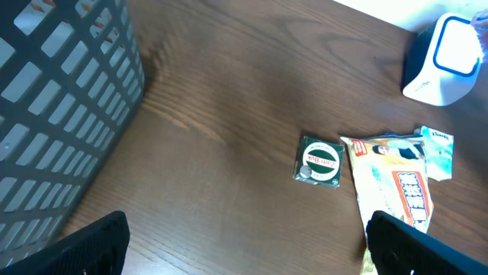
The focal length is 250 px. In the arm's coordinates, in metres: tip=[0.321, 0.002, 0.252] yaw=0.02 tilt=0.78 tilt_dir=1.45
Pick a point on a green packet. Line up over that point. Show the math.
Green packet: at (319, 153)
Spot straight below the gripper: (217, 220)
Gap right in the picture: about 0.141 m
Gap up in the picture: about 0.093 m
Picture right, in the arm's axes = (cos(yaw), sin(yaw)) = (cos(0.02), sin(0.02)) = (1.000, 0.020)
Picture up, in the arm's axes = (-sin(yaw), cos(yaw)) = (-0.020, 1.000)
Move = gap right * picture right + gap up * picture up = 0.141 * (1.000, 0.020) + 0.093 * (-0.020, 1.000) = (0.139, 0.096) m
Target = tip + move = (0.321, 0.002) + (0.139, 0.096) = (0.460, 0.098) m
Distance to move = sqrt(0.139^2 + 0.096^2) = 0.169 m
Lined up before the move (within 0.02 m)? 0.169 >= 0.02, so no
